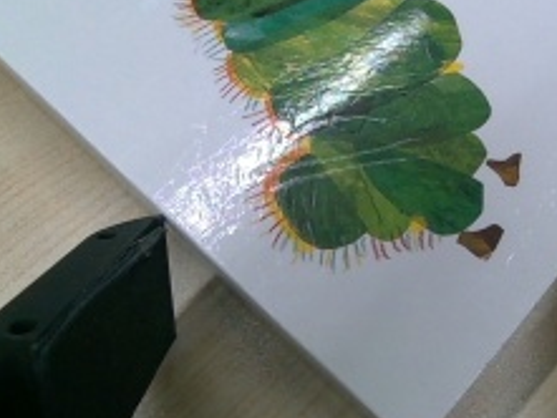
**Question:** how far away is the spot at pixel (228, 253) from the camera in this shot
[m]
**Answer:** 0.089 m.

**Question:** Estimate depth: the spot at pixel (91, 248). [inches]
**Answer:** 3.1 in.

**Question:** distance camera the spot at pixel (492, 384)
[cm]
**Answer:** 8.9 cm.

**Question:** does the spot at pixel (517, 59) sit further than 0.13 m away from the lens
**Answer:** No.

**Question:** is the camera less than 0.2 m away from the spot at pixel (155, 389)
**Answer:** Yes.

